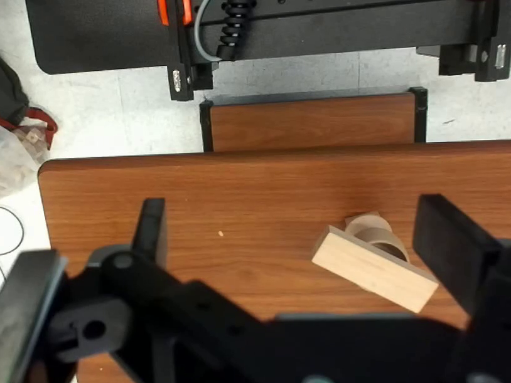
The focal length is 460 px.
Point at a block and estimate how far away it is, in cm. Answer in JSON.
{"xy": [383, 274], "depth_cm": 35.2}
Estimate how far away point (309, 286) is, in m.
0.47
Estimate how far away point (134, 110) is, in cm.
131.0
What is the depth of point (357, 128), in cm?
111.6
